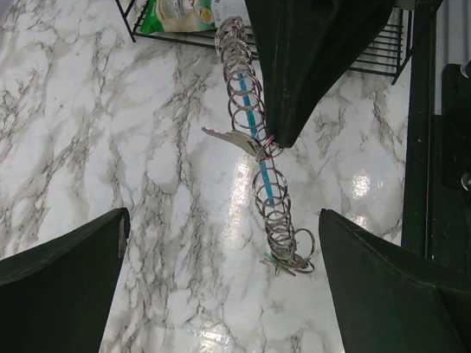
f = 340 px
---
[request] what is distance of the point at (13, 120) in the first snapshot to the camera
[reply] 53.0 centimetres
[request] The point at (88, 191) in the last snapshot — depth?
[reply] 48.0 centimetres
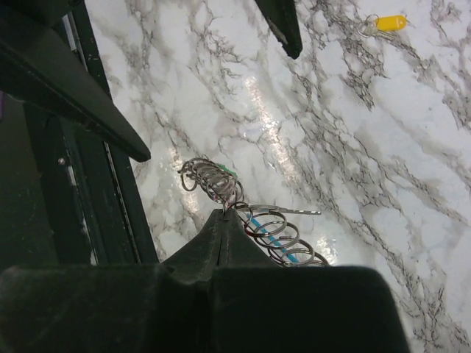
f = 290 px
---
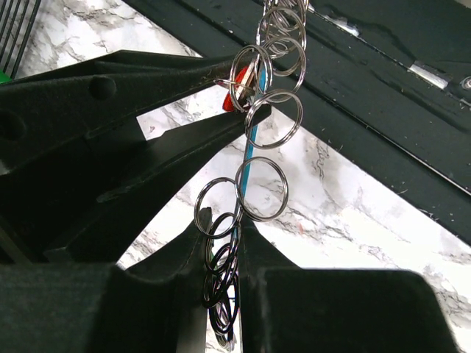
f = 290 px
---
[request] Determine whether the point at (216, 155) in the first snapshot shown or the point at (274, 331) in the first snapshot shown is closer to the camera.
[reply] the point at (274, 331) in the first snapshot shown
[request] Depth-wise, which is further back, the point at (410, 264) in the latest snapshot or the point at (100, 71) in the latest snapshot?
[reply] the point at (410, 264) in the latest snapshot
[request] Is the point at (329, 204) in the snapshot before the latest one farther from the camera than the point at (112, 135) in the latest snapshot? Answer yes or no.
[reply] yes
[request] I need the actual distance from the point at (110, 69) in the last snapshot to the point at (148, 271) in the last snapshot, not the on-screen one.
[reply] 10.4 centimetres
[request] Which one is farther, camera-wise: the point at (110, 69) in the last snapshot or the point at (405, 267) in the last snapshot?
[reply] the point at (405, 267) in the last snapshot
